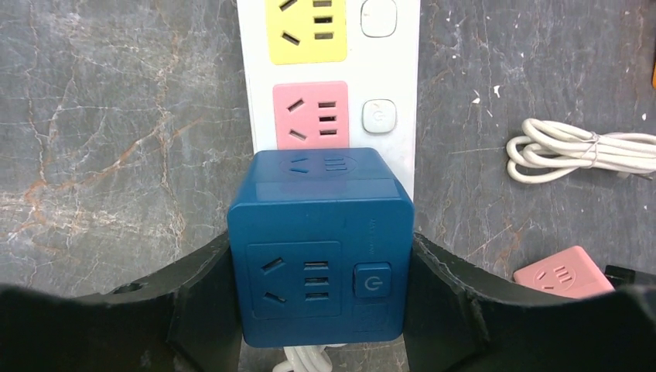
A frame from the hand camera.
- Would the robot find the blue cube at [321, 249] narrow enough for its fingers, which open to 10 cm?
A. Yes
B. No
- A
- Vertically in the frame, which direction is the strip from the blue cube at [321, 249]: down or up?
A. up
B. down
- A
